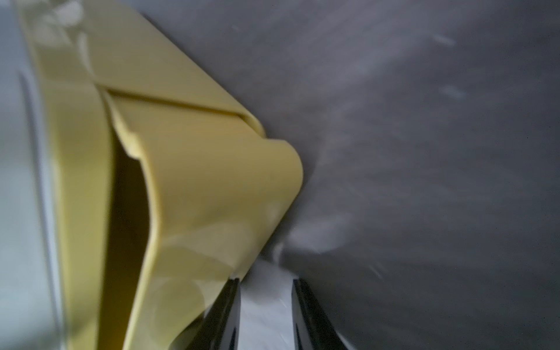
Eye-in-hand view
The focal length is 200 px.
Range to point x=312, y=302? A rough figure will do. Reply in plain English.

From the lens, point x=312, y=302 is about 77 millimeters away.

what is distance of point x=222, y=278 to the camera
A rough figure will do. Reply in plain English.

Point x=222, y=278 has a depth from the camera of 87 millimeters.

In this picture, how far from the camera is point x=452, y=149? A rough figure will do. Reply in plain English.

Point x=452, y=149 appears at a camera distance of 55 millimeters.

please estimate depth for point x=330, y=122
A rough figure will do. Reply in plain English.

The depth at point x=330, y=122 is 76 millimeters.

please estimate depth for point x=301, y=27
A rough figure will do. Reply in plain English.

Measured from the camera, point x=301, y=27 is 79 millimeters away.

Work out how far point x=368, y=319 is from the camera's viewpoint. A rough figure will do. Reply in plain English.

Point x=368, y=319 appears at a camera distance of 74 millimeters.

